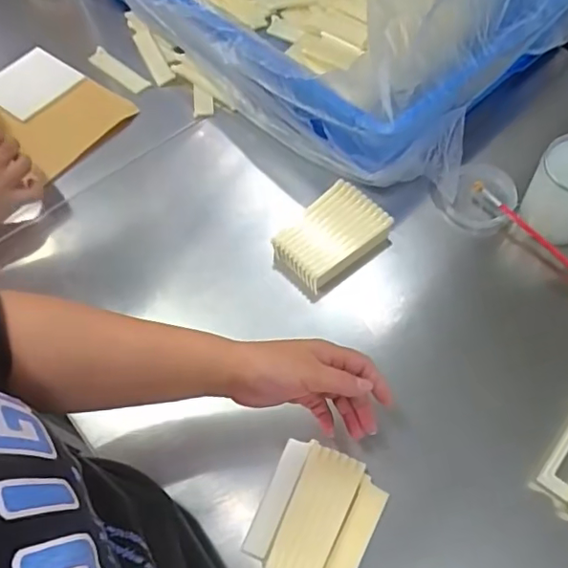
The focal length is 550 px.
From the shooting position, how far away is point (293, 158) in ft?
2.384

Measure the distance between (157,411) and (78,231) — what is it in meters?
0.313

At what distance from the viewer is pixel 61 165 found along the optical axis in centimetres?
77.2

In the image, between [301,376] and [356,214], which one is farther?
[356,214]

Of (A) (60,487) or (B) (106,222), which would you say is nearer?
(A) (60,487)

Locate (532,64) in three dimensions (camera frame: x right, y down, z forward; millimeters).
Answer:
(339, -298, 746)

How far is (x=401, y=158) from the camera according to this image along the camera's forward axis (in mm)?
645

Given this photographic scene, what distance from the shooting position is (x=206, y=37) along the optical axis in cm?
71.3

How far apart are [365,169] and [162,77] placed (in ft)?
1.174

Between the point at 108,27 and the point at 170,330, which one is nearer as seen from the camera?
the point at 170,330

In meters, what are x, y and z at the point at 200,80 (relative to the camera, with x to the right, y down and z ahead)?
(-0.112, -0.276, 0.776)

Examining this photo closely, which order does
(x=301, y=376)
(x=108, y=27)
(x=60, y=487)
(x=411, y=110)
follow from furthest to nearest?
(x=108, y=27)
(x=411, y=110)
(x=301, y=376)
(x=60, y=487)

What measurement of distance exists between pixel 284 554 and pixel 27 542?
26.9 centimetres

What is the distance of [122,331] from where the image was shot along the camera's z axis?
0.402 metres

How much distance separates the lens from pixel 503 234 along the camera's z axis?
2.221ft

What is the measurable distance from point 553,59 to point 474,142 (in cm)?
16.0

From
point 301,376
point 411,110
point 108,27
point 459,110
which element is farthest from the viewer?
point 108,27

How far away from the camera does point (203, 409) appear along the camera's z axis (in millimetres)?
619

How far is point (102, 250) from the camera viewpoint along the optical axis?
0.820 m

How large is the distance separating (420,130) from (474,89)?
9.8cm

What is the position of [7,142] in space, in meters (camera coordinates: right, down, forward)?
(-0.326, -0.166, 0.682)

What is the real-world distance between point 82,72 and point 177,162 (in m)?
0.212

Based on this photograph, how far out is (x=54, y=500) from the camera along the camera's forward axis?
0.264 meters
